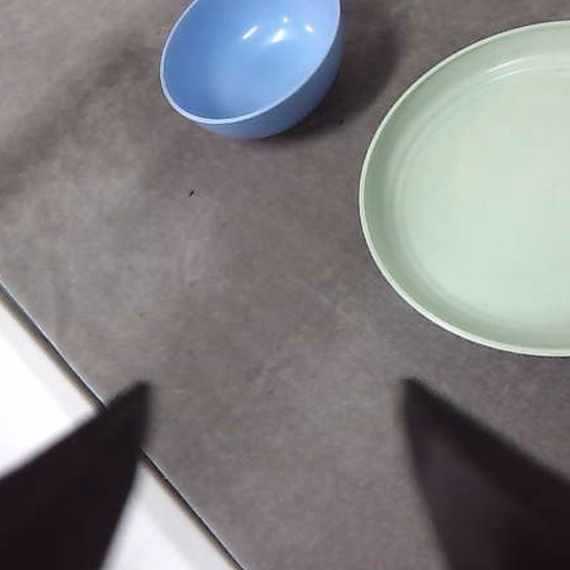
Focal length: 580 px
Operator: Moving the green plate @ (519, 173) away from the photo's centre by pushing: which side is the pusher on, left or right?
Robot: left
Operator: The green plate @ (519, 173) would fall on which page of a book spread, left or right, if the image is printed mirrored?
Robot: left
